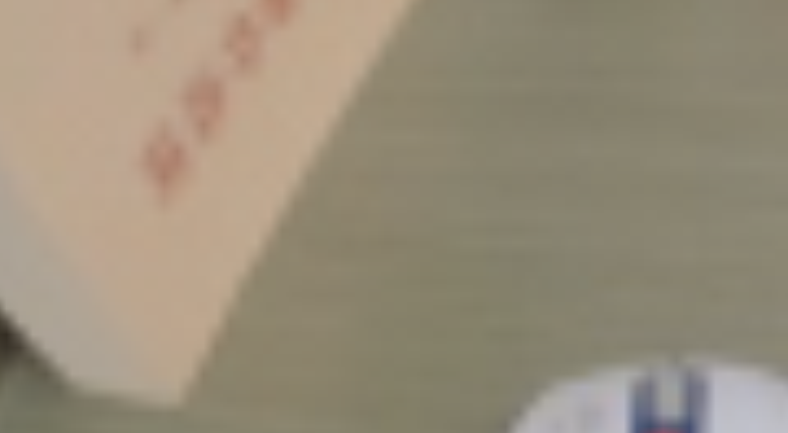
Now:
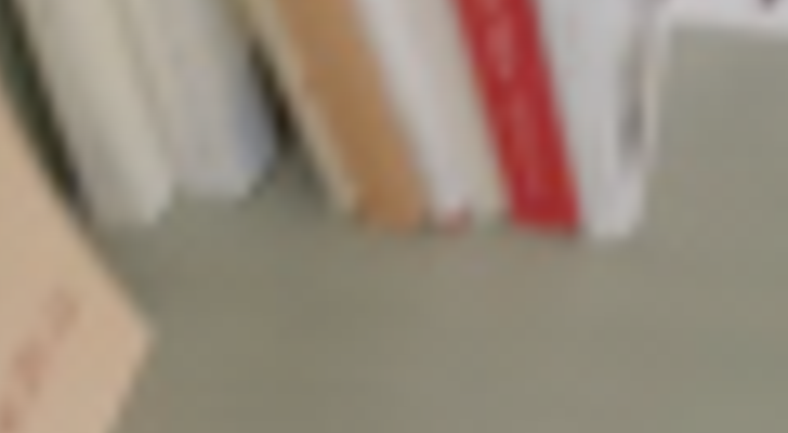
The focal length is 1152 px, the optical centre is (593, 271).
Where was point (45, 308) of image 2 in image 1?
out of view
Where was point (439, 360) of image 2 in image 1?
out of view
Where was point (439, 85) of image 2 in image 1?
out of view
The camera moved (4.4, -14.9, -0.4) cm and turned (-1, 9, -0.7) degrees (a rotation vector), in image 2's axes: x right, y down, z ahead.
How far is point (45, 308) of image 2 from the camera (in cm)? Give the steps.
Match in image 1: out of view, so can't triangulate
Estimated depth ~ 34.2 cm
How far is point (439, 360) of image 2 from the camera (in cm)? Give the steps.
Match in image 1: out of view, so can't triangulate
Estimated depth ~ 39.8 cm
